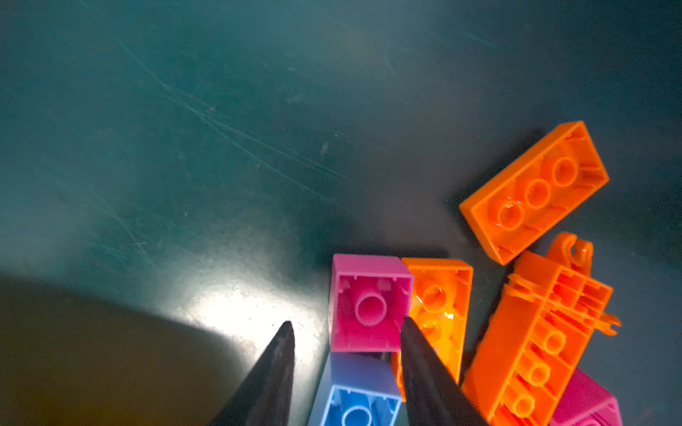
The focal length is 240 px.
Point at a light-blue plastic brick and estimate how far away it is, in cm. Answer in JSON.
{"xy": [358, 398], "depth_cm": 10.3}
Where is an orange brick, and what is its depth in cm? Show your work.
Location: (545, 184)
Edges: (477, 238), (593, 145)
Apparent size = √((593 - 477)² + (238 - 145)²) = 149 px
Real size ≈ 6.7 cm
Distance from the camera = focal length × real size / apparent size = 240 × 6.7 / 149 = 10.8 cm
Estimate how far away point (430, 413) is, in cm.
6.5
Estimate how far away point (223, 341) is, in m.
0.12
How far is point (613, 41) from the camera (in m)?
0.12
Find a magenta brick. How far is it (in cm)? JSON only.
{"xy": [370, 293], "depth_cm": 9.8}
